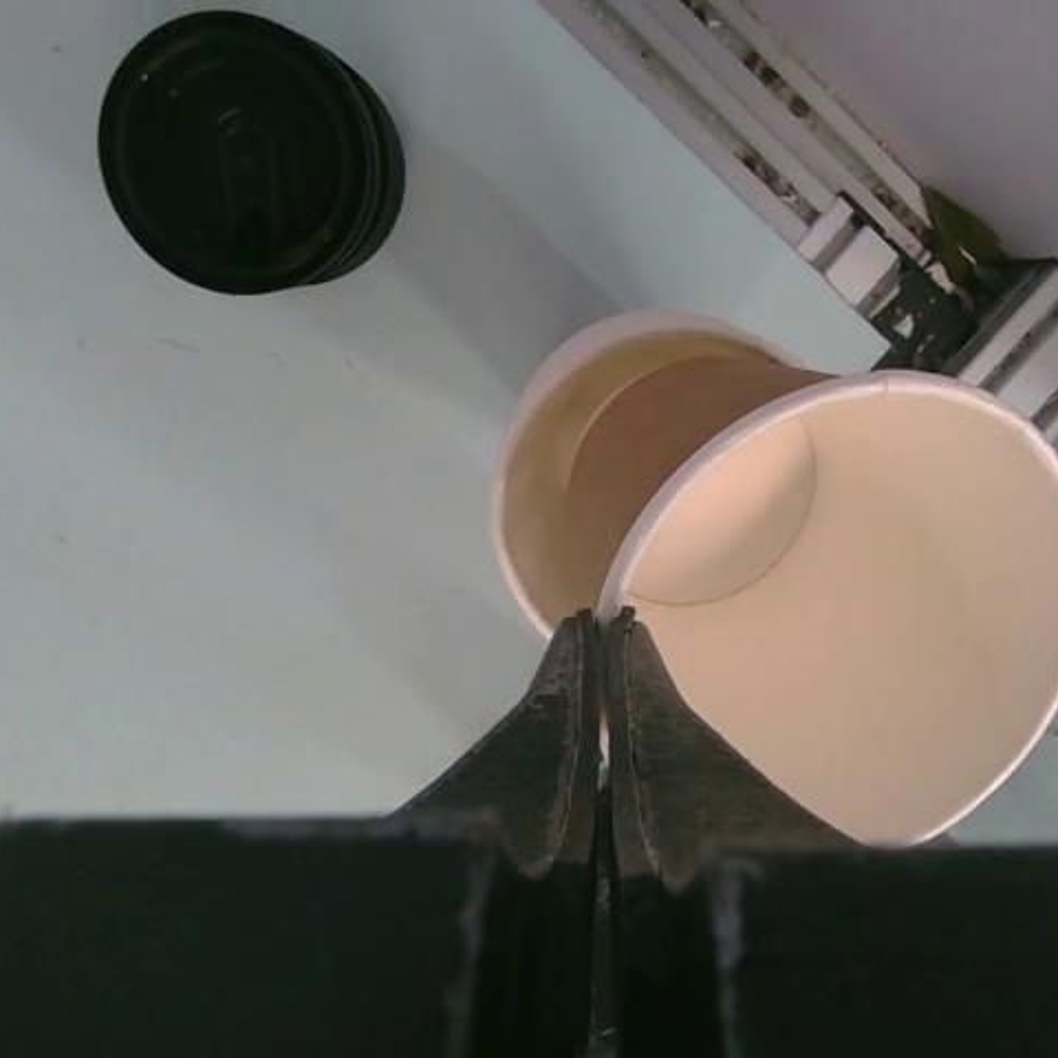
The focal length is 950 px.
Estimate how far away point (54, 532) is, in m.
0.416
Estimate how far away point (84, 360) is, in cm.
40.1
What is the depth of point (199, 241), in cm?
32.7
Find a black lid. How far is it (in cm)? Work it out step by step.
Position in the image: (245, 166)
Endpoints: (103, 178), (367, 125)
Size in the image = √((367 − 103)² + (178 − 125)²) = 269 px
Physical size ≈ 8.9 cm
Distance = focal length × physical size ÷ size in the image = 950 × 8.9 ÷ 269 = 31.4 cm
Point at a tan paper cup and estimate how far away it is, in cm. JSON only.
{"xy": [829, 523], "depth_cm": 21.6}
